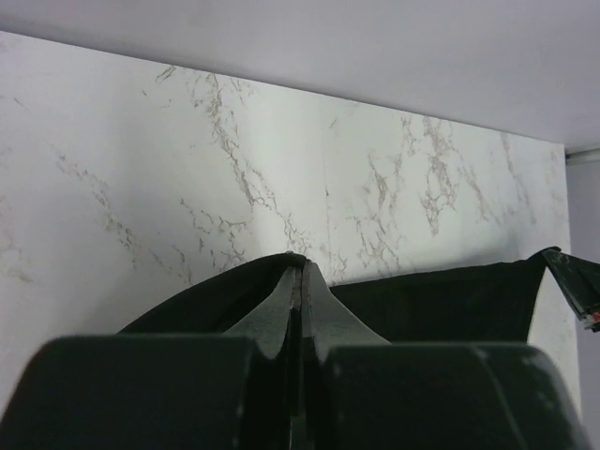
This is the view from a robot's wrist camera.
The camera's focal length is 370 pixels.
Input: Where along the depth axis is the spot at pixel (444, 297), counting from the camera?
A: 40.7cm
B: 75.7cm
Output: A: 40.7cm
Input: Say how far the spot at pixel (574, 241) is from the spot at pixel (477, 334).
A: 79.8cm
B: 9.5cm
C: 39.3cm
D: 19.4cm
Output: C: 39.3cm
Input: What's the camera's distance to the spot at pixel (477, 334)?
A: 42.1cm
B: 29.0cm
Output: A: 42.1cm
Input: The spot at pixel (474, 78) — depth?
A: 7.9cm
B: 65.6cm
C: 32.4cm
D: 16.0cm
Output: C: 32.4cm
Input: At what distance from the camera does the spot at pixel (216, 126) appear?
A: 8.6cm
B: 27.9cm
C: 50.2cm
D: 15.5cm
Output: B: 27.9cm
